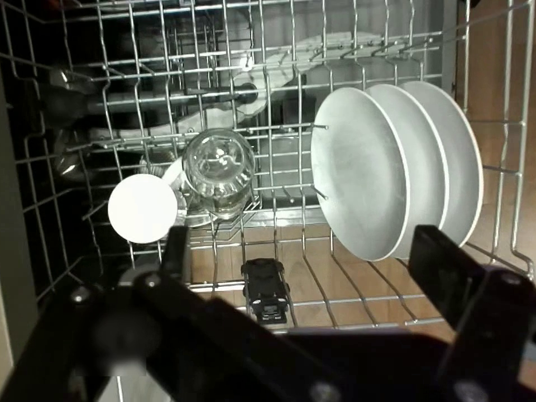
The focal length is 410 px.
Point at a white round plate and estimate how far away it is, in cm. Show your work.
Position in the image: (359, 166)
Endpoints: (339, 88), (381, 259)
Size in the image = √((381 - 339)² + (259 - 88)²) = 176 px
Physical size ≈ 19.8 cm
Distance from the camera = focal length × physical size / size in the image = 410 × 19.8 / 176 = 46.1 cm
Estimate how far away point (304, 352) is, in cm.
7.9
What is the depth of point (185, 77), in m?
0.549
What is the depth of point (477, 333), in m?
0.086
